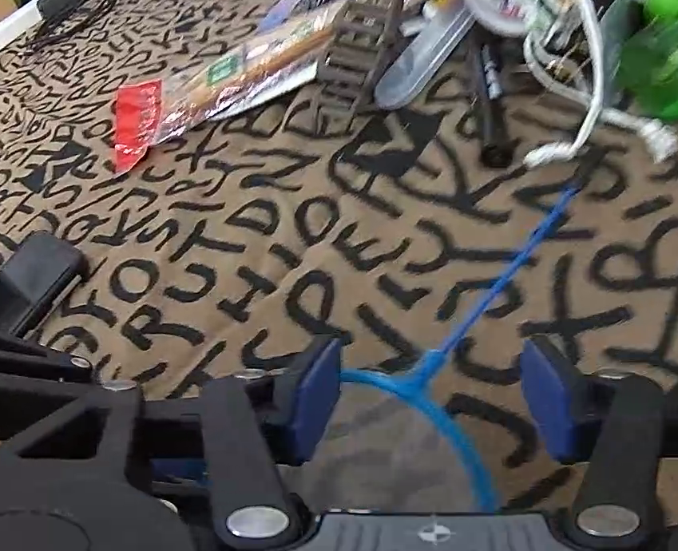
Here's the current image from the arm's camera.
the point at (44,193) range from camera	40.2 cm
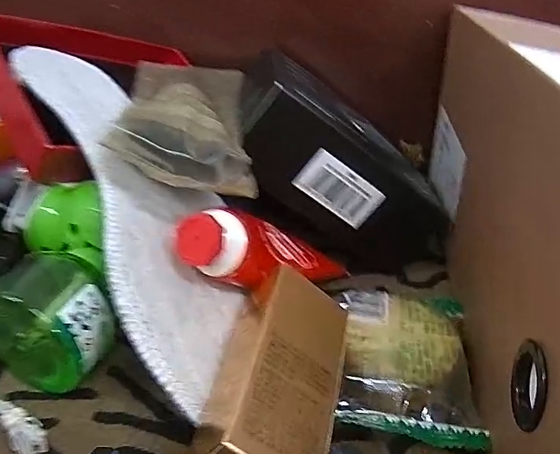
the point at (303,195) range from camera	26.2 cm
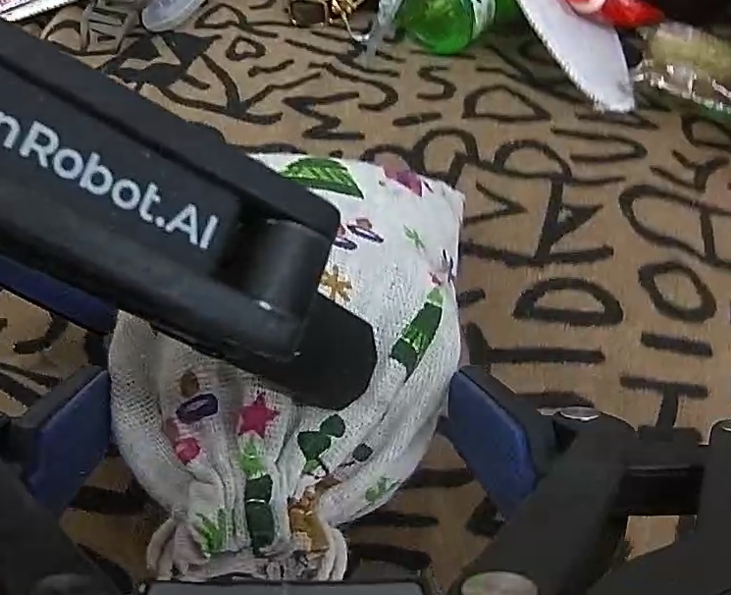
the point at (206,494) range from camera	12.2 cm
